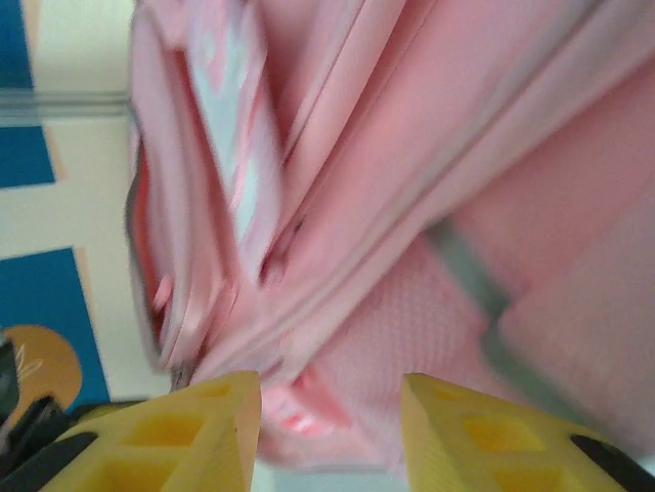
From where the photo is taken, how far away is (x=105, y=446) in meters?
0.06

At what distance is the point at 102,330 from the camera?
0.69 meters

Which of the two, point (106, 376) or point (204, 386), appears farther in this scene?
point (106, 376)

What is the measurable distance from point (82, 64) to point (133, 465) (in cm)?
68.8

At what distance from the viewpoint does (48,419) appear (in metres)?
0.23

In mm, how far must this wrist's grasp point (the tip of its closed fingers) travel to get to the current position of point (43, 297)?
721

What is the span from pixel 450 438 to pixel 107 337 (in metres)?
0.75

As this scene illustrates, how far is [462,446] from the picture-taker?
0.06 metres

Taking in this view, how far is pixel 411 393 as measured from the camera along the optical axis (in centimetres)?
8.2

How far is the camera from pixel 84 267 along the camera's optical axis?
680mm

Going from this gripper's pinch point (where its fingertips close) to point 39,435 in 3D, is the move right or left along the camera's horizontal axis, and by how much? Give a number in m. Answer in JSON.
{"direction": "left", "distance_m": 0.157}

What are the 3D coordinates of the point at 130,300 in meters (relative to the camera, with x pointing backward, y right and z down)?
(-0.713, -0.346, 0.101)

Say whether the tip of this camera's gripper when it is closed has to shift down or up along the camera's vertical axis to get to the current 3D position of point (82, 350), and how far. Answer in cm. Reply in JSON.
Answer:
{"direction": "down", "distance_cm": 14.4}

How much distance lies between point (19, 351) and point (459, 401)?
2.498 ft

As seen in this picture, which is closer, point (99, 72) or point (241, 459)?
point (241, 459)

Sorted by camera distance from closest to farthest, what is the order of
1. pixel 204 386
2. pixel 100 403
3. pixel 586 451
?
pixel 586 451
pixel 204 386
pixel 100 403

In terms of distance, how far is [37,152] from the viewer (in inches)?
25.79

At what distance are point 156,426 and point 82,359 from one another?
0.72 meters

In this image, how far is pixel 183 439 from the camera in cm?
7.3

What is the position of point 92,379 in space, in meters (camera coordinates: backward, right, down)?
(-0.675, -0.393, 0.230)

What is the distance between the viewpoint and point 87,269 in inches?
26.84

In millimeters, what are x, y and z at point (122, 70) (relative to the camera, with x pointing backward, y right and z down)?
(-626, -318, -274)

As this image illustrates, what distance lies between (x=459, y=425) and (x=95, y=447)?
0.191ft

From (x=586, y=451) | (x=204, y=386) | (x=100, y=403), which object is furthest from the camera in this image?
(x=100, y=403)

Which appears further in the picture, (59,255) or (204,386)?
(59,255)

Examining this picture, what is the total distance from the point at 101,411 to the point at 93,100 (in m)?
0.64

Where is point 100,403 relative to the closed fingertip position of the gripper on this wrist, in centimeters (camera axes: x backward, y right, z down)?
(-14.4, -13.5, 6.1)
